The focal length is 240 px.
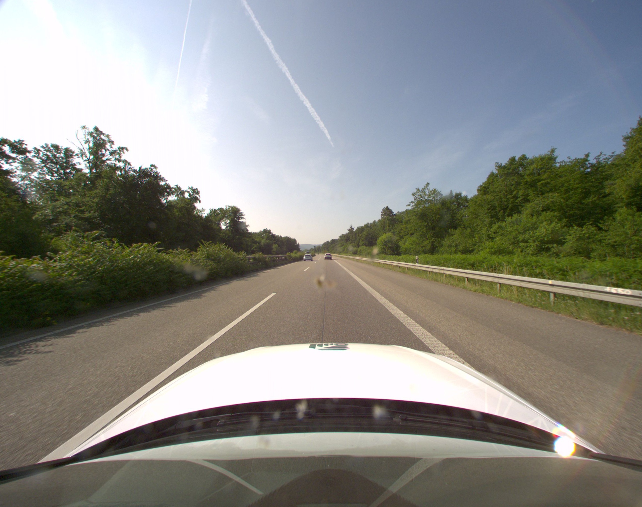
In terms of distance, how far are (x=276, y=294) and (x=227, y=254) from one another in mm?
11030

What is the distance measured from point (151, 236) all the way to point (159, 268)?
146 ft

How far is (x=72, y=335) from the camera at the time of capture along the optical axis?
4.72 metres

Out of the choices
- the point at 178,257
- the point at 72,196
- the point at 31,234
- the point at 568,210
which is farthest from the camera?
the point at 72,196

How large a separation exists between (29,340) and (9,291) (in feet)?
5.30

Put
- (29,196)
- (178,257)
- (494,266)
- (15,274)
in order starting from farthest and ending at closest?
(29,196)
(178,257)
(494,266)
(15,274)

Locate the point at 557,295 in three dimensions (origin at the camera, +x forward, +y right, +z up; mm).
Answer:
(6373, 6145, -1137)

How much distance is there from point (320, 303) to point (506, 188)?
4142 cm

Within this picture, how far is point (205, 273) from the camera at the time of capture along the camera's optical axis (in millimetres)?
12702

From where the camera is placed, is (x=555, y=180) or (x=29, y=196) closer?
(x=555, y=180)

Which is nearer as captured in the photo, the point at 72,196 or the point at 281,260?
the point at 281,260

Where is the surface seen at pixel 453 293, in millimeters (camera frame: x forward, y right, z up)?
(8890, 4735, -1532)

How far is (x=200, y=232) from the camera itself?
216 feet

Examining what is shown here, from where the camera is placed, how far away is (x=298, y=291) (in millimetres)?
9814

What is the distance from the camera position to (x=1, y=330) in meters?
4.83

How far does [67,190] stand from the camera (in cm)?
4024

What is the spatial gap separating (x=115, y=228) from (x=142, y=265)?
40.1 meters

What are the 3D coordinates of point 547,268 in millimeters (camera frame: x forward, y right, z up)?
(8106, 7501, -566)

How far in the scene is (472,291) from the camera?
9.28 m

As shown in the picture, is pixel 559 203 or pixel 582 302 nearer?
pixel 582 302

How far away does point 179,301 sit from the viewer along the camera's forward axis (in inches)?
315

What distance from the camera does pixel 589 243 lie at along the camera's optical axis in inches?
808

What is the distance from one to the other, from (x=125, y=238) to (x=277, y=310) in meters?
43.0
